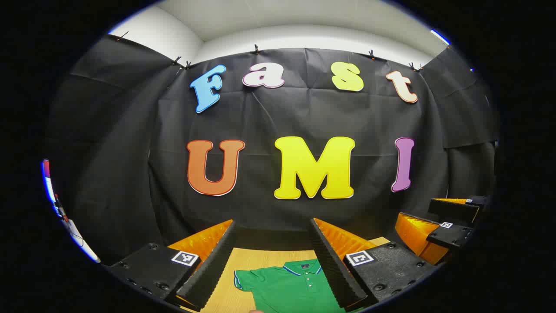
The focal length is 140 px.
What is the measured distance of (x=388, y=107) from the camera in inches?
19.08
